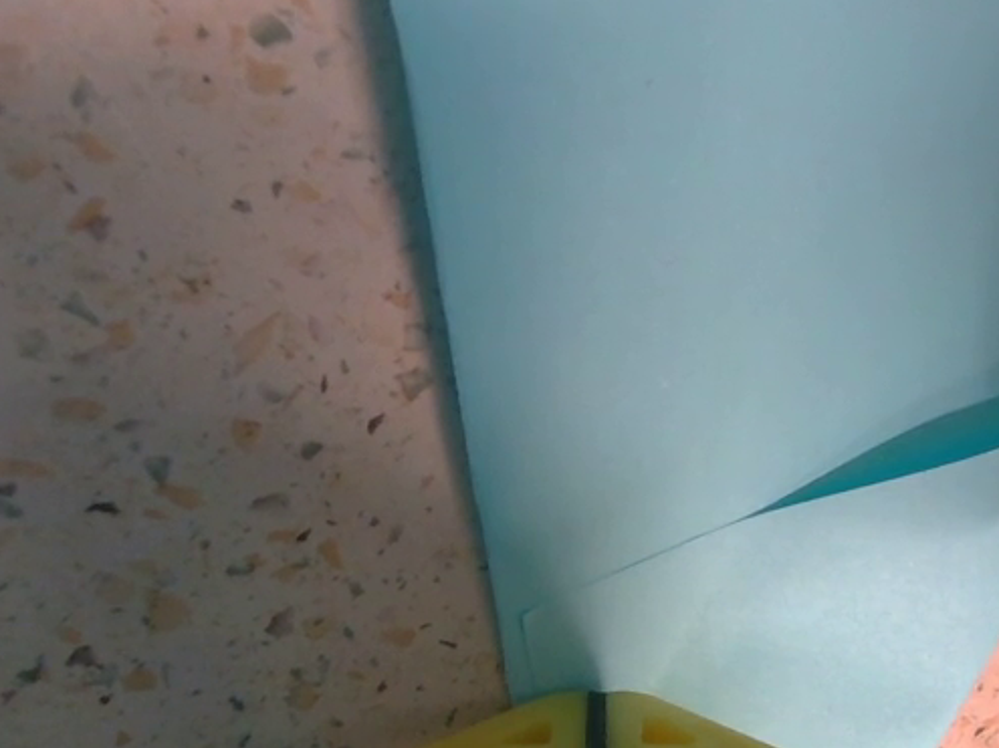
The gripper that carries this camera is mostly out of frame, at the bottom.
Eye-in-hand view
Report the horizontal and vertical correction that brings the gripper in line with the paper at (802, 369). Round it. right: 2 centimetres, up: 4 centimetres
